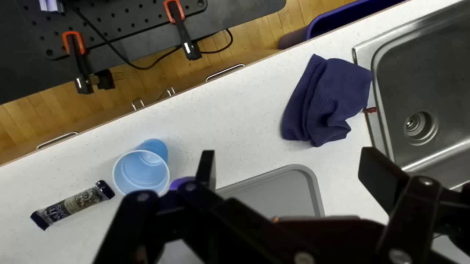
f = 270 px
Question: What is the distance between the camera and the purple cloth at pixel (330, 94)?
Answer: 49.4 centimetres

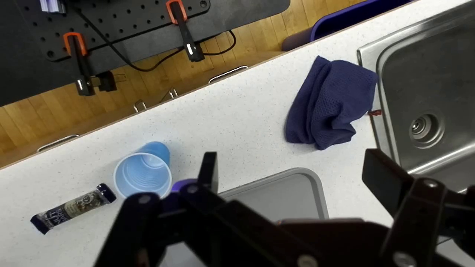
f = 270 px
Question: What is the distance between the camera and the purple cloth at pixel (335, 95)?
Answer: 49.6 centimetres

